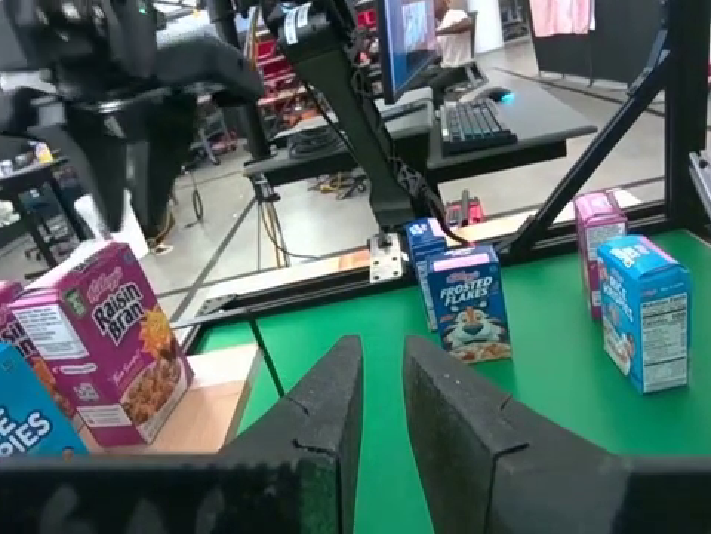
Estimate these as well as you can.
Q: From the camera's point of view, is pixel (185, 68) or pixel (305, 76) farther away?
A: Pixel (305, 76)
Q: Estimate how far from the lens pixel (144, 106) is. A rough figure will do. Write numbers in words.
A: Eleven inches
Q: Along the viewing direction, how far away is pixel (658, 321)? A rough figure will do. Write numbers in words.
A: Sixteen inches
